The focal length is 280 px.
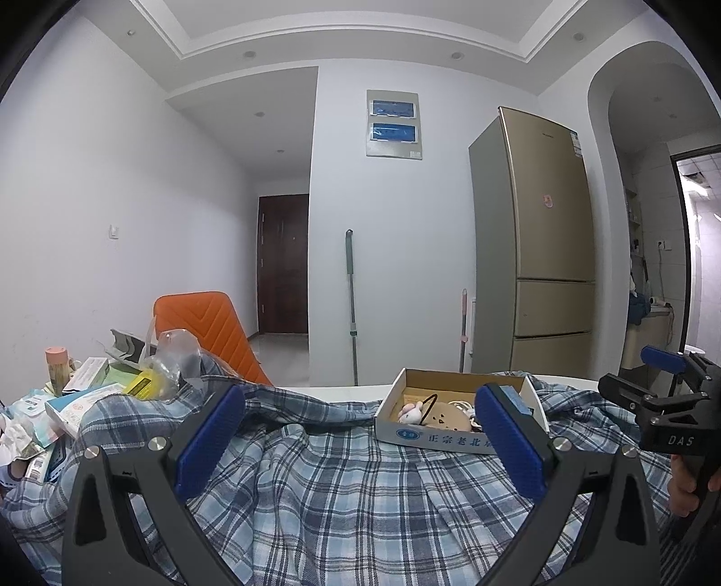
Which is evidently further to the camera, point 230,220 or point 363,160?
point 230,220

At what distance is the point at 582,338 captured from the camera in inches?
41.39

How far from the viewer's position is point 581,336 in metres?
1.050

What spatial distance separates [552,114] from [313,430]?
238.5cm

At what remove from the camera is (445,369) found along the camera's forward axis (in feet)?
5.115

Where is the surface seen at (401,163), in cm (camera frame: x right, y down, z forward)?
(23.6, -81.4, 144.3)

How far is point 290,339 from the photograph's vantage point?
4.011 metres

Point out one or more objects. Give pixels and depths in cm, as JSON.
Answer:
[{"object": "blue plaid shirt", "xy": [343, 487], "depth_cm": 25.9}, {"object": "shallow cardboard box", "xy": [432, 435], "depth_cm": 32.0}, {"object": "plastic bag", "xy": [173, 356], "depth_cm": 26.3}, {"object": "dark door", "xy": [284, 264], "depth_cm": 409.7}]

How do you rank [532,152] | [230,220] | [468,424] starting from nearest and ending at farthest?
[468,424] < [532,152] < [230,220]

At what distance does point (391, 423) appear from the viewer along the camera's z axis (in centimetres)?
34.1

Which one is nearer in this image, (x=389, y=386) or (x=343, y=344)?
(x=389, y=386)

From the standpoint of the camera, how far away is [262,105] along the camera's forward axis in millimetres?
1837

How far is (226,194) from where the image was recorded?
290.3 cm

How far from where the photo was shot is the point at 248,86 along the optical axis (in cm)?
150.1

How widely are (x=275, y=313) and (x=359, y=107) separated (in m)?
3.359

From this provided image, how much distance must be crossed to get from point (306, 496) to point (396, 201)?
147.7 cm

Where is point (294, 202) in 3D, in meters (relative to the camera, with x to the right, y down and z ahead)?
(-1.030, -1.585, 4.014)

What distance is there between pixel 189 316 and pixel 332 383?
37.85 inches
